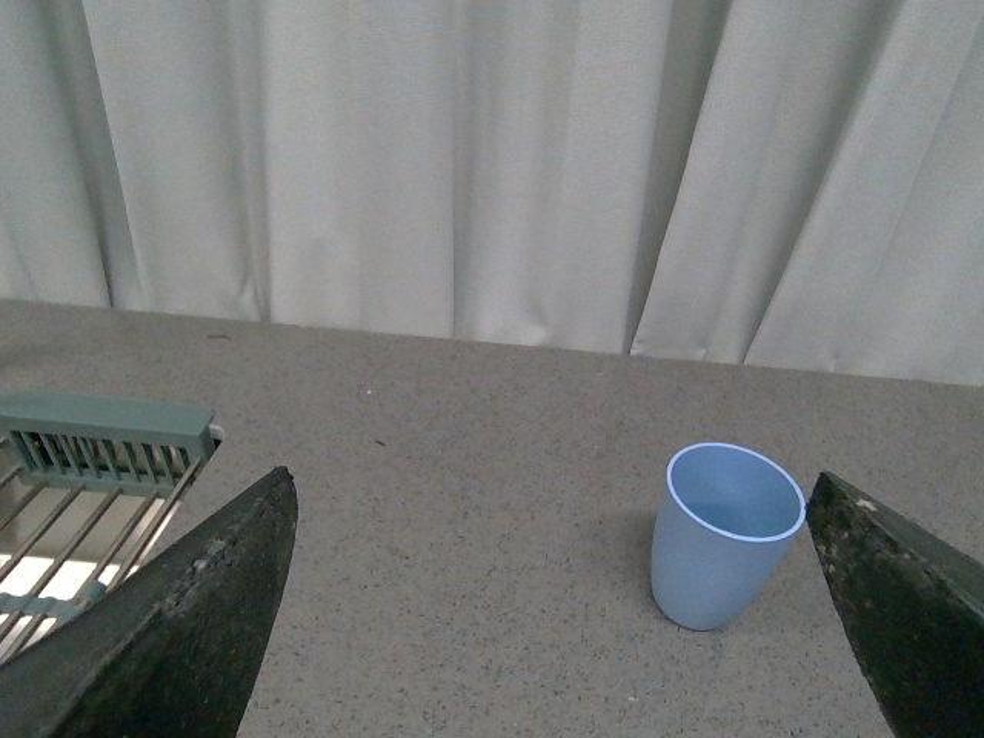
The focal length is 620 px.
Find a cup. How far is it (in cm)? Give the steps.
Pixel: (732, 511)
Edges: (662, 612), (760, 453)
Size in the image = √((760 - 662)² + (612 - 453)²) = 187 px
Real size ≈ 11.9 cm
Depth = focal length × real size / size in the image = 620 × 11.9 / 187 = 39.5 cm
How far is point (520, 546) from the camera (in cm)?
44.0
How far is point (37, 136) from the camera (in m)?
0.587
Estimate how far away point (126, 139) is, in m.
0.576
